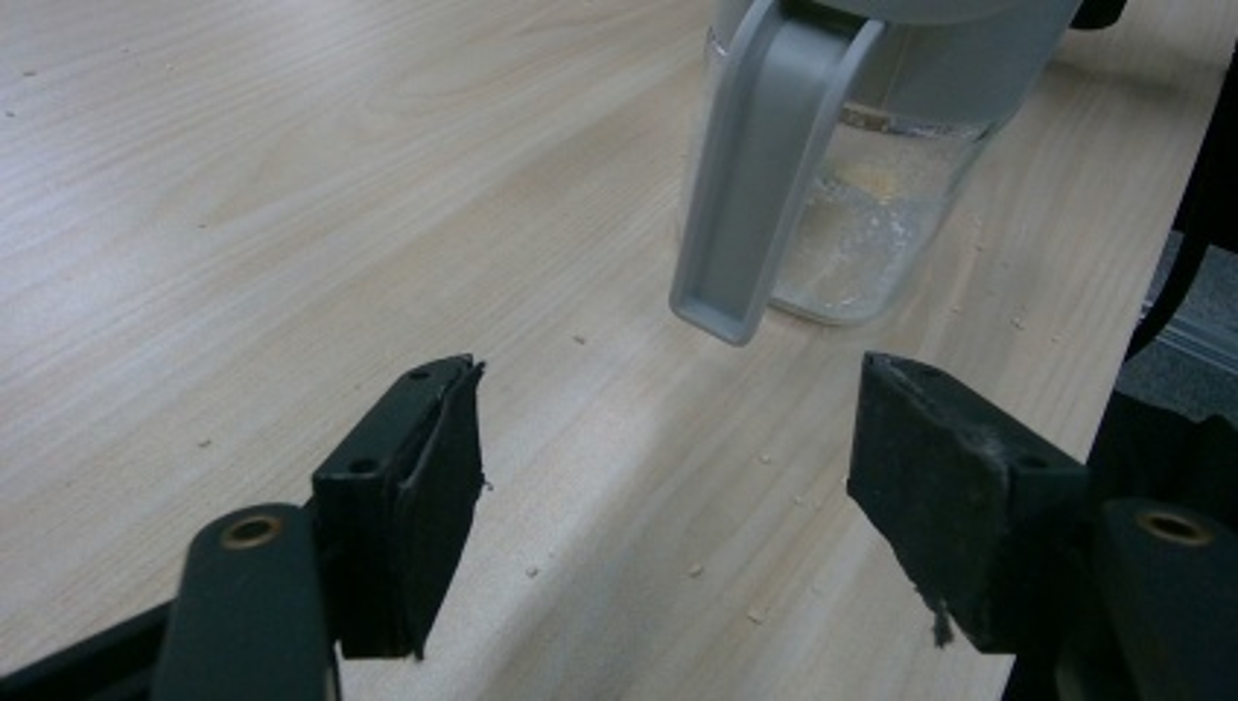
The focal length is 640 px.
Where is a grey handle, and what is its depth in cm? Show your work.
Position in the image: (798, 51)
Endpoints: (704, 139), (806, 183)
Size in pixels = √((806 − 704)² + (183 − 139)²) = 111 px
Real size ≈ 2.1 cm
Depth = focal length × real size ÷ size in pixels = 640 × 2.1 ÷ 111 = 12.1 cm
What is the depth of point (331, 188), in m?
0.212
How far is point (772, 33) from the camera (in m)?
0.115
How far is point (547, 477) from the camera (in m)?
0.153
